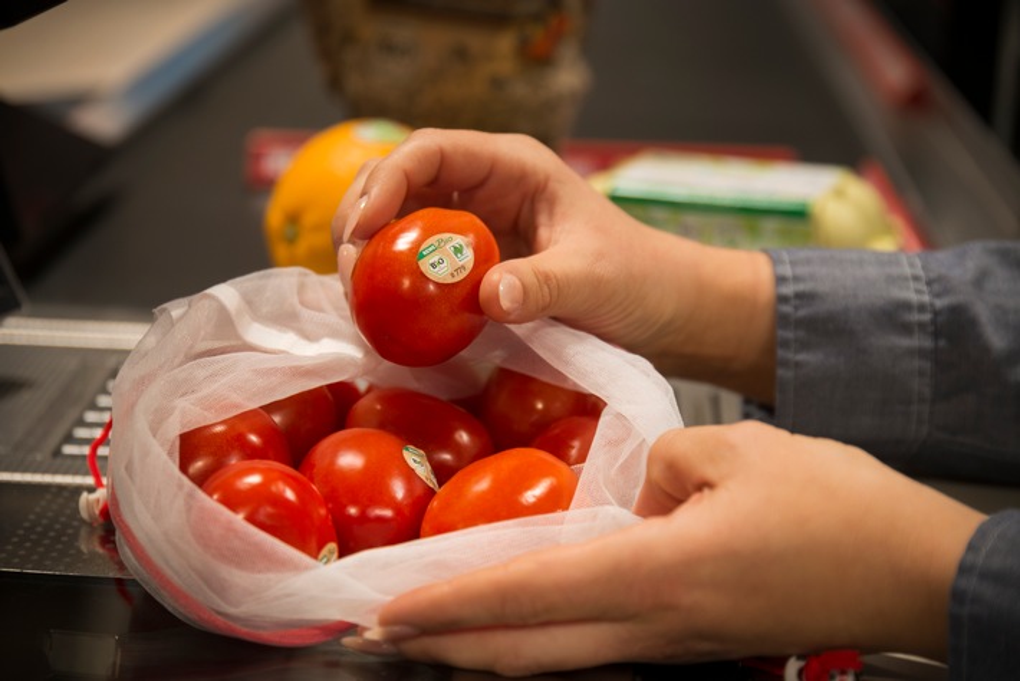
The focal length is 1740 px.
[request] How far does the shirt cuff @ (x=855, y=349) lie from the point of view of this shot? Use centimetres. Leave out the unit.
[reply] 74.6
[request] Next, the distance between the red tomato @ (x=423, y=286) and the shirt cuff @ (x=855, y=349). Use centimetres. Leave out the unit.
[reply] 21.0
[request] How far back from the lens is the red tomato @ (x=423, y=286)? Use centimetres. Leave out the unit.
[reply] 64.1
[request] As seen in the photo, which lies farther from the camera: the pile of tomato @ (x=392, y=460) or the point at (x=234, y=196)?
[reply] point at (x=234, y=196)
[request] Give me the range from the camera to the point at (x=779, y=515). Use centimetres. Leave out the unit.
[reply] 57.0
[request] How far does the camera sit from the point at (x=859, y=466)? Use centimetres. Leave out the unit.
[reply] 58.9
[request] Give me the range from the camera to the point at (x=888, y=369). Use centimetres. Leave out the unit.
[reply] 74.6
